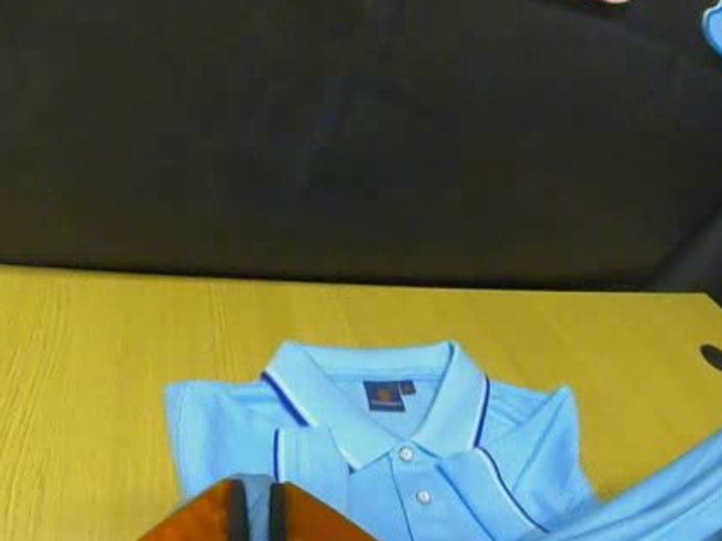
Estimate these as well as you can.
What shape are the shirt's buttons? Small and round
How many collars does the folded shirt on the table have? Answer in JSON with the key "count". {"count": 1}
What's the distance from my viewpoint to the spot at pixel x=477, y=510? 279 millimetres.
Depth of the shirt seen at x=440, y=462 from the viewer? 306 millimetres.
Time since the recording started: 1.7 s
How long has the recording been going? 1.7 s
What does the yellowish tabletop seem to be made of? Wood or wood laminate
